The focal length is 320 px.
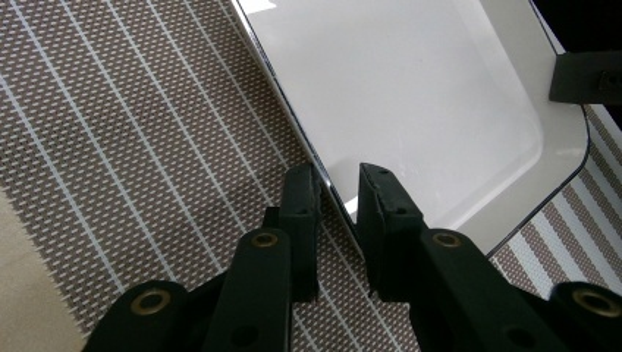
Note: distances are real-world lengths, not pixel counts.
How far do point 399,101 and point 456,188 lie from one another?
0.047 m

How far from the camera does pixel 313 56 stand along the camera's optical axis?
120mm

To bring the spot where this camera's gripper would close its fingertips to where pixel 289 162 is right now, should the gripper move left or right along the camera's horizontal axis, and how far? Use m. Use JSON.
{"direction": "left", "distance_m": 0.018}

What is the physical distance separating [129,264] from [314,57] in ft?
0.307

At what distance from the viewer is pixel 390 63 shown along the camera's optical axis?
14.1 centimetres

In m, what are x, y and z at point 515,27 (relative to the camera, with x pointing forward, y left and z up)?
(0.166, -0.108, 0.079)

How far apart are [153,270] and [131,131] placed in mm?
45

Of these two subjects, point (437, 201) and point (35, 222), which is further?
point (437, 201)

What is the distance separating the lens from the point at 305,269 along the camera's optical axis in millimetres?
73

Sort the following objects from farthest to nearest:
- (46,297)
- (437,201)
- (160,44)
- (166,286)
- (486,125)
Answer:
(486,125) > (437,201) > (160,44) > (46,297) > (166,286)

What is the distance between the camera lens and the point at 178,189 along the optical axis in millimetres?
104

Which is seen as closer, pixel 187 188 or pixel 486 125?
pixel 187 188

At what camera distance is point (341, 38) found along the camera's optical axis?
0.129 meters

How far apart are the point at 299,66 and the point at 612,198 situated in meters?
0.208

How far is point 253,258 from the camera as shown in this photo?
0.064m

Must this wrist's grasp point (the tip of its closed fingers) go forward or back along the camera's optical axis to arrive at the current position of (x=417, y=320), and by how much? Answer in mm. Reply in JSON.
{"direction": "back", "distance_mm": 43}

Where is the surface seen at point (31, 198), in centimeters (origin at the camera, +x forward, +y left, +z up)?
(8.9, 7.9, -0.6)

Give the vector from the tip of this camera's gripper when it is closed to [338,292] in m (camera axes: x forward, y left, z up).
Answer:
(0.000, 0.000, -0.034)

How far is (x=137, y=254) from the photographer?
0.095 meters

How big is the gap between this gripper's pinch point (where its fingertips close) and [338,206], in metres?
0.018

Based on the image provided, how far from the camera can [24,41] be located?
9.9 cm

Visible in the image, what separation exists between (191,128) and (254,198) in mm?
33

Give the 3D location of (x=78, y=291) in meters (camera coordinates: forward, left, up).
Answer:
(0.087, 0.064, -0.032)

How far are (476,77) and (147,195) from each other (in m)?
0.164

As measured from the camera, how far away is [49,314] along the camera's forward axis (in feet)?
0.275

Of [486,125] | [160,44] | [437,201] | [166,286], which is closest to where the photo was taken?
[166,286]

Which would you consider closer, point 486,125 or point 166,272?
point 166,272
